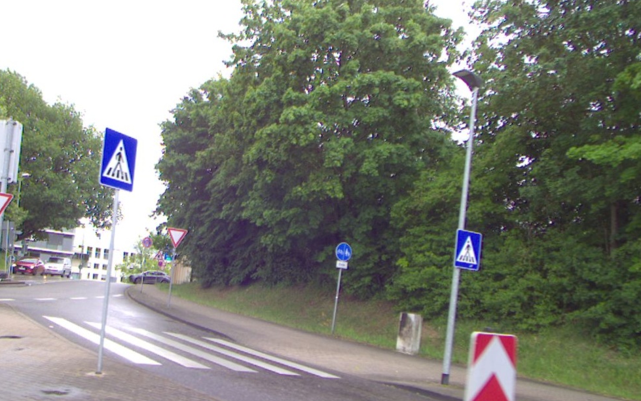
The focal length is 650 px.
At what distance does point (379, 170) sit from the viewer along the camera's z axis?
23652 mm

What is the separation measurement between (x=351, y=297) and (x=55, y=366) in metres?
19.1

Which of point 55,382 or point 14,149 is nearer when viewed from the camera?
point 55,382

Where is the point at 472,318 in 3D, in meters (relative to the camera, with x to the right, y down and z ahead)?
(4.81, 3.67, 21.70)

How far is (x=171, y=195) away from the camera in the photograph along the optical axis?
36.3 metres

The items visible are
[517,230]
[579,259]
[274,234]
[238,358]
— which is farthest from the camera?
[274,234]

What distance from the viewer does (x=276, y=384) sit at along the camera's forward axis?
10.8 m

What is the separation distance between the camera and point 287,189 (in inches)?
1057

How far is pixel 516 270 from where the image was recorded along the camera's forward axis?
20608 millimetres

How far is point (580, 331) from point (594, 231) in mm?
5827

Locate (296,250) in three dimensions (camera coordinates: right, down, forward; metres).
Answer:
(-1.21, 2.38, 32.41)

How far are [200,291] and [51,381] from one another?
108 feet

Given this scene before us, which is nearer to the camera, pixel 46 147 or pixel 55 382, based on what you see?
pixel 55 382

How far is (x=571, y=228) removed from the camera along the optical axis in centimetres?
1976

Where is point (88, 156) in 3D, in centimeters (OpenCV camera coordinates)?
(-2514, -476, 6824)

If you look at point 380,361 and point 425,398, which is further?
point 380,361

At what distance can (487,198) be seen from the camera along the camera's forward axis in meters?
21.8

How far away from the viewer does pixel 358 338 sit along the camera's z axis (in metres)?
21.3

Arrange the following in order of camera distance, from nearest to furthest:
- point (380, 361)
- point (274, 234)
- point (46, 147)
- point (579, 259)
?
point (380, 361)
point (579, 259)
point (274, 234)
point (46, 147)

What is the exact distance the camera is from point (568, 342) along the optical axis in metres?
19.1

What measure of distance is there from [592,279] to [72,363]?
14.0 meters

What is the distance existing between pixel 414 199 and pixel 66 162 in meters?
53.8

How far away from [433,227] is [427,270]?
6.13 ft
